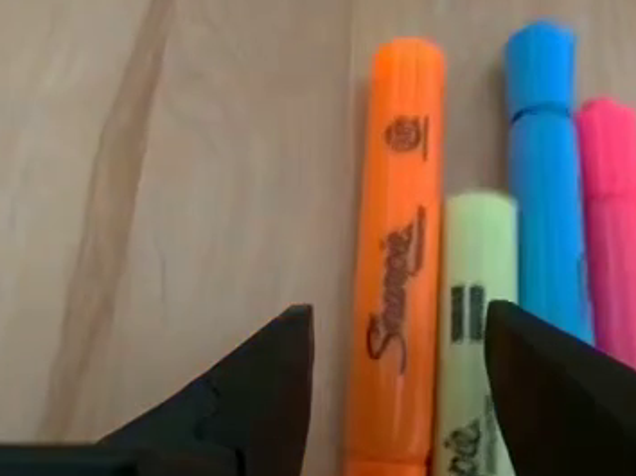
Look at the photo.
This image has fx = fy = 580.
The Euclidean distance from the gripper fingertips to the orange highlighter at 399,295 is 0.2in.
